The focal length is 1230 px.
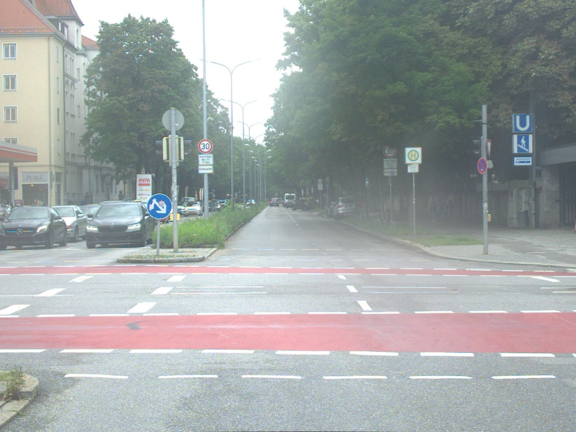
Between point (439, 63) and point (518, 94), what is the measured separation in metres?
3.85

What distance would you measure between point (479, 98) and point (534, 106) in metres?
3.05

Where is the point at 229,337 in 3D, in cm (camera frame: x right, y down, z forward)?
(-63, 130, 1325)

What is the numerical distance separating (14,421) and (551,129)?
41.7m

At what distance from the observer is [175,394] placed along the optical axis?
9.53 meters

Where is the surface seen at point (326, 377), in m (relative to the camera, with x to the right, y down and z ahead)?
(0.33, 1.37, 10.52)

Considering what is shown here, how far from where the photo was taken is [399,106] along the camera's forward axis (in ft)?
153

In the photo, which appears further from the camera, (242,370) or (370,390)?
(242,370)

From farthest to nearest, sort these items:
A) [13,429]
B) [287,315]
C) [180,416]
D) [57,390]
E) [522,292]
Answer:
[522,292]
[287,315]
[57,390]
[180,416]
[13,429]

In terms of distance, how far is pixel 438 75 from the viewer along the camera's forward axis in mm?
45913

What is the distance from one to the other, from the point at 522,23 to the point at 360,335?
3553 centimetres

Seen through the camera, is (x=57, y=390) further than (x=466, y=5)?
No

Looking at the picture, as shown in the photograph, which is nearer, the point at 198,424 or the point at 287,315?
the point at 198,424

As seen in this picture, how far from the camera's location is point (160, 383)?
10.2 m

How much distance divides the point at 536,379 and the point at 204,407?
3.09m

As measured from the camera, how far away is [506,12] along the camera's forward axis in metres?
48.1

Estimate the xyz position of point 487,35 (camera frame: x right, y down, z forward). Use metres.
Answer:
(8.03, -7.18, 49.44)

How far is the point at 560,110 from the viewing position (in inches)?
2203

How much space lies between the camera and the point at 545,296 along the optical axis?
18878 millimetres

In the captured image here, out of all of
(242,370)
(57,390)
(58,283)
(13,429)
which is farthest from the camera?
(58,283)

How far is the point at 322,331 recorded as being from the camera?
13.8 metres

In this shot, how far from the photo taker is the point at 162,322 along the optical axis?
49.8 feet

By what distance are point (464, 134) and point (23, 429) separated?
4336cm
